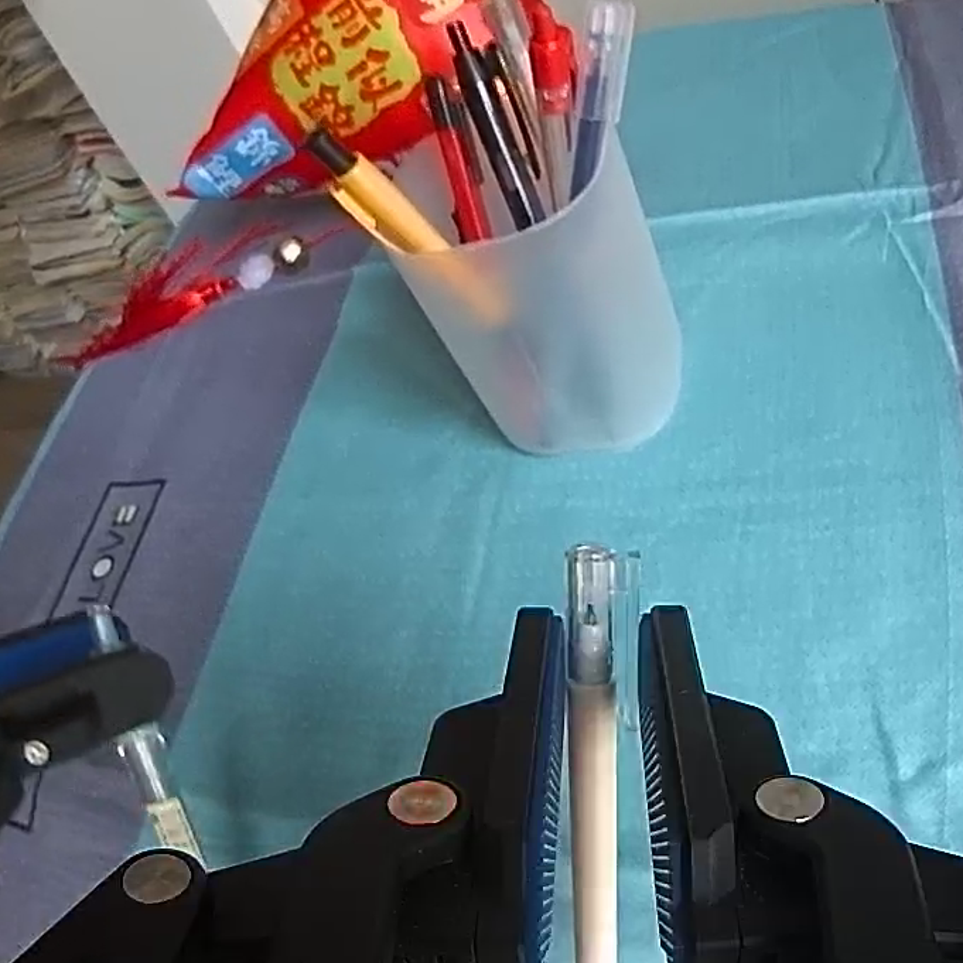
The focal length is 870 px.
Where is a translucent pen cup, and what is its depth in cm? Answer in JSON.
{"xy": [553, 317], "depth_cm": 23.8}
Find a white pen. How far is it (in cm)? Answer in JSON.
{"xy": [593, 738], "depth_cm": 11.6}
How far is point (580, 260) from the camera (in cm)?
22.8
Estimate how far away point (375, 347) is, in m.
0.358
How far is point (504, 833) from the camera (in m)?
0.076
